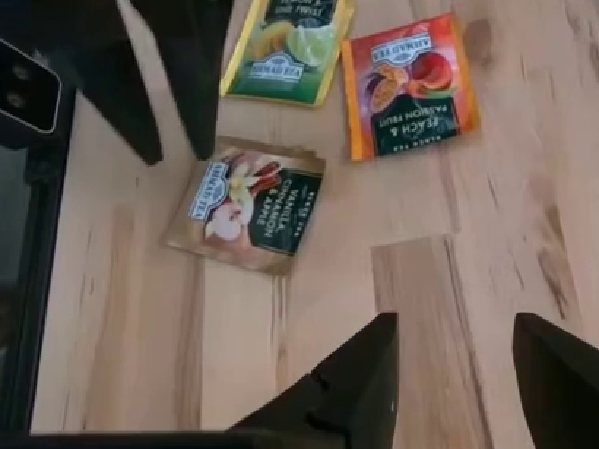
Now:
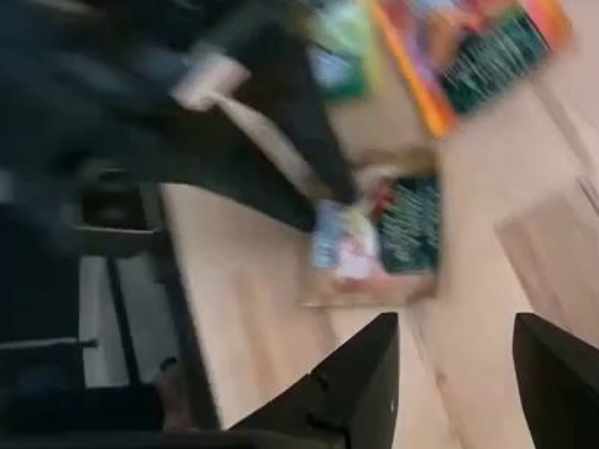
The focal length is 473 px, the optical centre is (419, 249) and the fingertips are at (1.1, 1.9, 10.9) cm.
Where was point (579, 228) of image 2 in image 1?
[433, 272]
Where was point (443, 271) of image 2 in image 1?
[300, 258]
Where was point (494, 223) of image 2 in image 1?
[372, 244]
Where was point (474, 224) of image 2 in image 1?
[353, 238]
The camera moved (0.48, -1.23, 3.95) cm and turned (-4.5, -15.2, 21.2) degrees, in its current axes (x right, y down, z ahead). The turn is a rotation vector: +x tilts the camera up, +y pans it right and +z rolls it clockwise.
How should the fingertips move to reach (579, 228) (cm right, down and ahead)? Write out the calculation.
Same point in image 1: (433, 272)
Lens distortion: small
With the camera's turn undone = (433, 272) rotated by (4.5, 15.2, -21.2) degrees = (561, 205)
Parallax in y = 205 − 228 = -23 px
Pixels from centre = 205 − 249 = -44 px
Depth = (focal length × move down − pixels from centre × move ahead) ÷ parallax = (473 × (-1.23) − (-44) × 3.95) ÷ (-23) = (-581.79 − (-173.8)) ÷ (-23) = -407.99 ÷ (-23) = 17.7 cm
Right of the camera = (x − centre x) × depth ÷ focal length = (579 − 419) × 17.7 ÷ 473 = 6.0 cm
Down from the camera = (y − centre y) × depth ÷ focal length = (228 − 249) × 17.7 ÷ 473 = -0.8 cm
Offset = (right, down, depth) − fingertips = (6.0, -0.8, 17.7) − (1.1, 1.9, 10.9) = (4.9, -2.7, 6.8) cm
Is that point where the fingertips would close? no
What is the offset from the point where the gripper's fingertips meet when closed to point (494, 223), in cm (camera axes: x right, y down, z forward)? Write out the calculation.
Same point in image 1: (372, 244)
Lens distortion: small
With the camera's turn undone = (372, 244) rotated by (4.5, 15.2, -21.2) degrees = (490, 201)
Parallax in y = 201 − 223 = -22 px
Pixels from centre = 201 − 249 = -48 px
Depth = (focal length × move down − pixels from centre × move ahead) ÷ parallax = (473 × (-1.23) − (-48) × 3.95) ÷ (-22) = (-581.79 − (-189.6)) ÷ (-22) = -392.19 ÷ (-22) = 17.8 cm
Right of the camera = (x − centre x) × depth ÷ focal length = (494 − 419) × 17.8 ÷ 473 = 2.8 cm
Down from the camera = (y − centre y) × depth ÷ focal length = (223 − 249) × 17.8 ÷ 473 = -1.0 cm
Offset = (right, down, depth) − fingertips = (2.8, -1.0, 17.8) − (1.1, 1.9, 10.9) = (1.7, -2.9, 6.9) cm
Is that point where the fingertips would close? no
